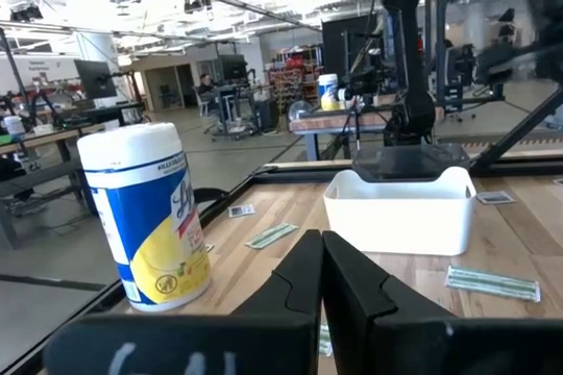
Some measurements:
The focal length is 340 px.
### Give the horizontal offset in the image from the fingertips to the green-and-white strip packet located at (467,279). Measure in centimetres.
18.3 centimetres to the right

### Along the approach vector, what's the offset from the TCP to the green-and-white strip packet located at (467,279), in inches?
around 8.9 inches

